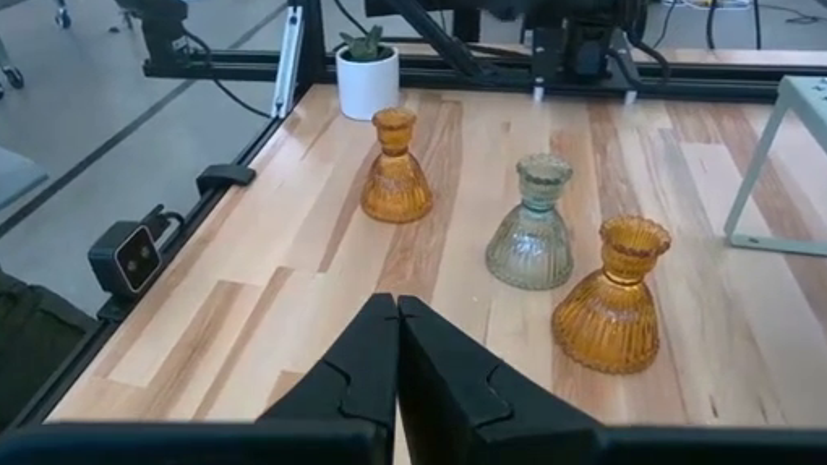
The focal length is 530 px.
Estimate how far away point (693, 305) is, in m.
0.377
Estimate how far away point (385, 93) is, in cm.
62.5
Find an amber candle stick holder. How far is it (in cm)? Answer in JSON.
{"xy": [607, 318], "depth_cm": 33.3}
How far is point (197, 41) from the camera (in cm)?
79.9
